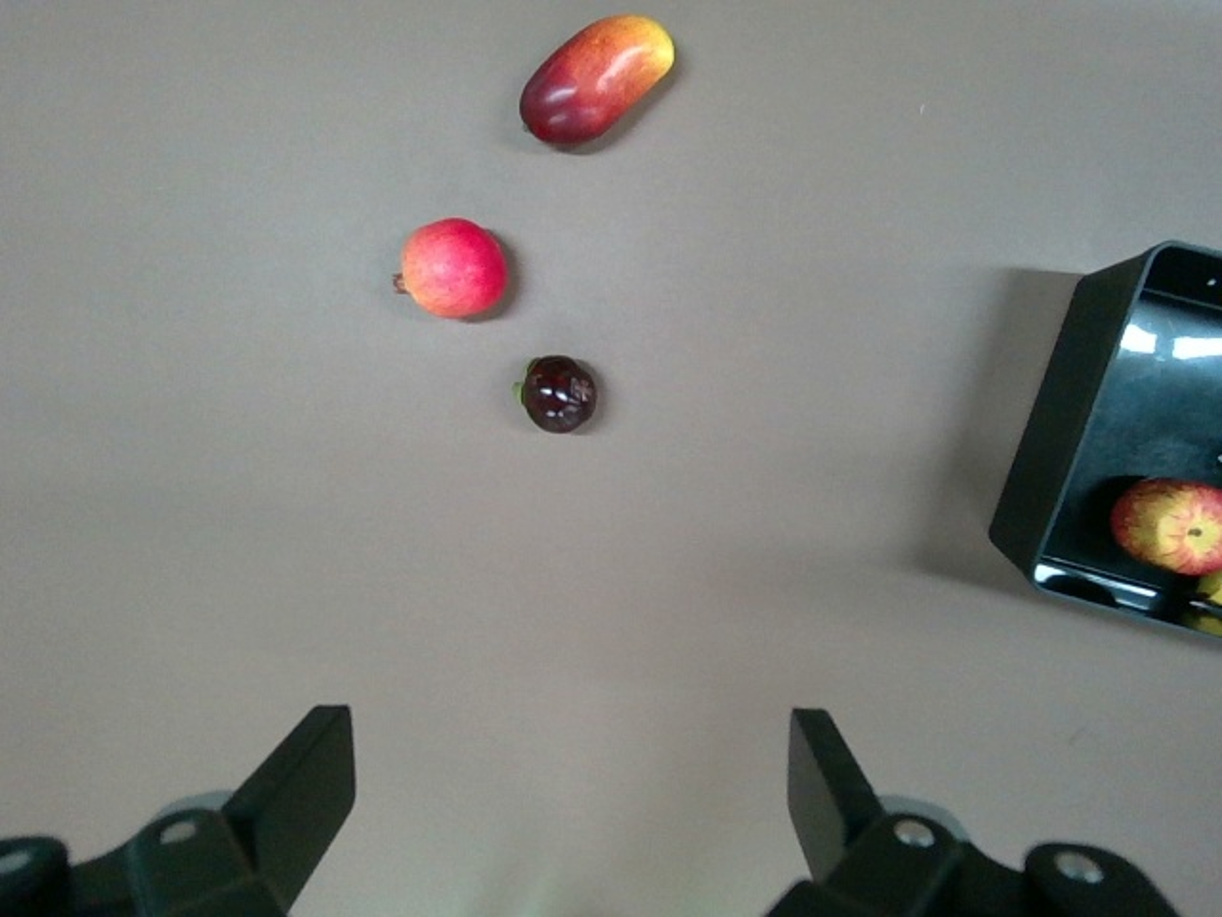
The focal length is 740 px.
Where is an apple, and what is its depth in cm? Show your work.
Pixel: (1169, 526)
Endpoints: (1165, 478), (1165, 568)
Span in pixels = 568 − 478 = 90 px
Actual span ≈ 6.6 cm
Depth = focal length × actual span ÷ span in pixels = 740 × 6.6 ÷ 90 = 54.3 cm
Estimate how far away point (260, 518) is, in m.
0.66
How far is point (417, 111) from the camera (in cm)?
59.6
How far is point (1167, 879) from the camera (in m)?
0.63
